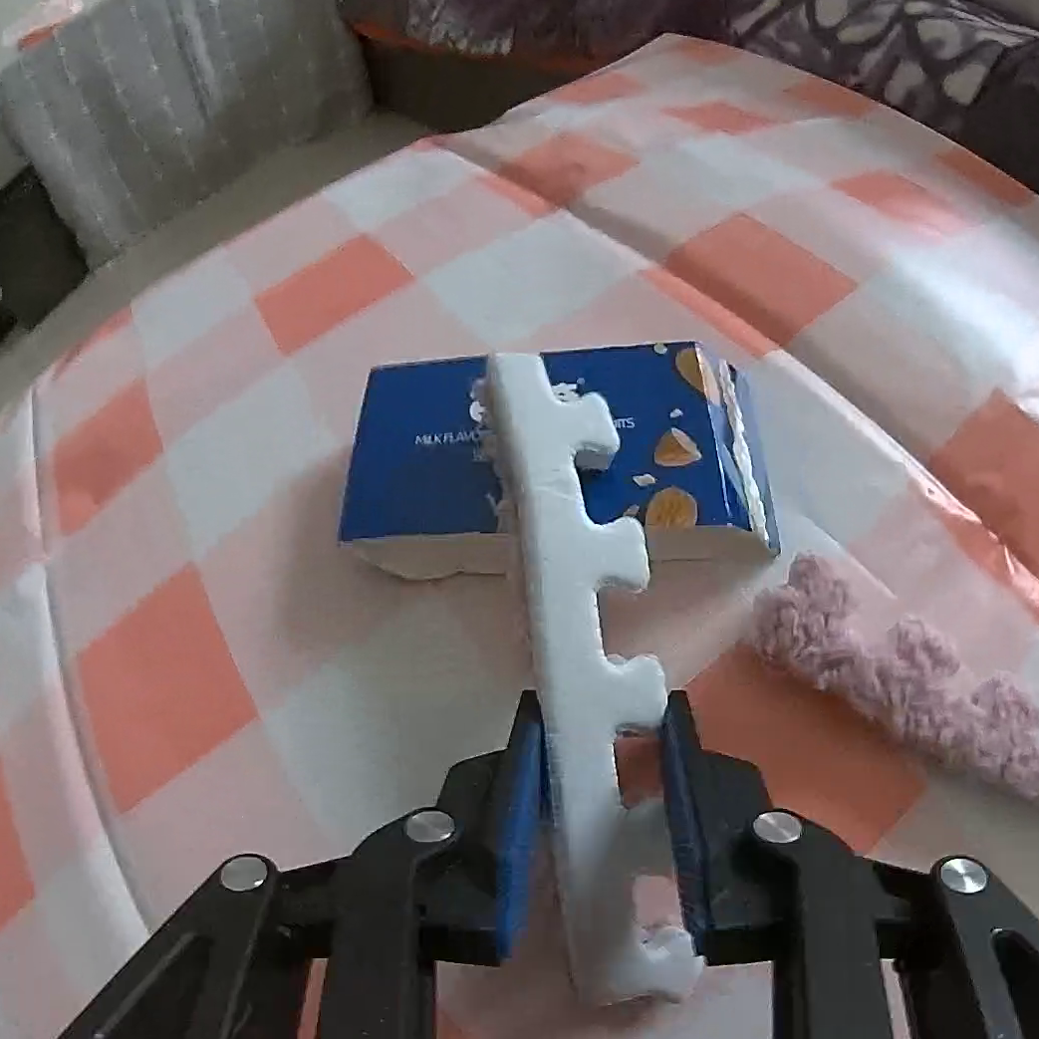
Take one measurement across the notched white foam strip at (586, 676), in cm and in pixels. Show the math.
Physical size ≈ 2.3 cm
Edge pixels: (538, 684), (659, 665)
Size in pixels = sqrt((659 - 538)^2 + (684 - 665)^2) = 122 px
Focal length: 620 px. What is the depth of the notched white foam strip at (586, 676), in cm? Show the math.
Depth = focal length * physical size / size in pixels = 620 * 2.3 / 122 = 11.7 cm
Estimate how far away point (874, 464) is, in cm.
15.8
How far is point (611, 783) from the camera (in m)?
0.105
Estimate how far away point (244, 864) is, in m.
0.065
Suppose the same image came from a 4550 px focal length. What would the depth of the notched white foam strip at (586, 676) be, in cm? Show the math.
Depth = focal length * physical size / size in pixels = 4550 * 2.3 / 122 = 85.8 cm
